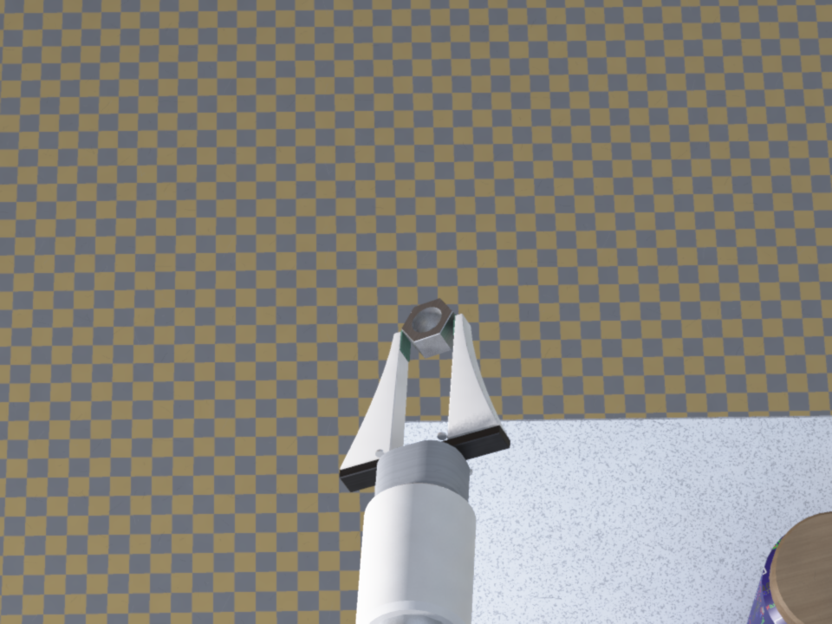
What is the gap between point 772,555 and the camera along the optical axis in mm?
1804

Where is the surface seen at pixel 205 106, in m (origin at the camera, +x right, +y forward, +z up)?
(-0.189, 2.880, 0.185)

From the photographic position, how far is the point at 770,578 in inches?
70.34

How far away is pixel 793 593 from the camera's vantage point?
177.6cm

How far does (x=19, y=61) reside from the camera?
289.7 cm

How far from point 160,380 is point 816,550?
1073 mm

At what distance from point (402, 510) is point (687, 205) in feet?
4.410

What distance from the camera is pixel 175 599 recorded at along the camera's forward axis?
2.675 meters

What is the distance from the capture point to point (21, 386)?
2.757 meters

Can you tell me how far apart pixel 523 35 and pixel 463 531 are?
4.677 ft

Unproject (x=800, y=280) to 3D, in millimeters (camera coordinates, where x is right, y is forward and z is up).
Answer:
(337, 2812, 28)

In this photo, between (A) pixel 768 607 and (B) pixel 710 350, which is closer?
(A) pixel 768 607

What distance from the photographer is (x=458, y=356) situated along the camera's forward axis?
1.620 meters

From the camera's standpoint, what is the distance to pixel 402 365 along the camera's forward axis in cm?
164.3

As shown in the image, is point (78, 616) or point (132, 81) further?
point (132, 81)

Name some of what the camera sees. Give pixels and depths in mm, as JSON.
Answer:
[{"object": "nut", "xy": [426, 321], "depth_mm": 1660}]

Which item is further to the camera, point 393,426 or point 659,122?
point 659,122

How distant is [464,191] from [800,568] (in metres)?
1.105
